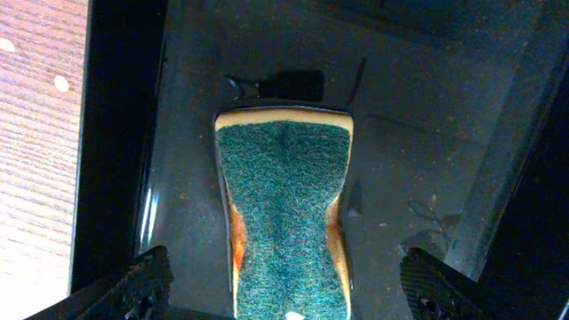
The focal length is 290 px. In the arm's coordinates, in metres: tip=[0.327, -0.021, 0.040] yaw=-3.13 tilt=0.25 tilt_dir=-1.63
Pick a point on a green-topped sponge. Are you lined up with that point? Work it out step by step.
Green-topped sponge: at (283, 146)
Where the gripper would land: (283, 237)
Error right in the picture ≈ -0.001 m
Error up in the picture ≈ 0.036 m
Picture right, in the arm's axes = (cos(yaw), sin(yaw)) = (cos(-3.13), sin(-3.13)) = (-1.000, -0.012)
Picture up, in the arm's axes = (-sin(yaw), cos(yaw)) = (0.012, -1.000)
Move = error right × picture right + error up × picture up = -0.001 × (-1.000, -0.012) + 0.036 × (0.012, -1.000) = (0.001, -0.036) m
Goal = tip + move = (0.327, -0.021) + (0.001, -0.036) = (0.328, -0.057) m
Distance to move = √(0.001² + (-0.036)²) = 0.036 m
Lined up (within 0.02 m)? 0.036 ≥ 0.02, so no
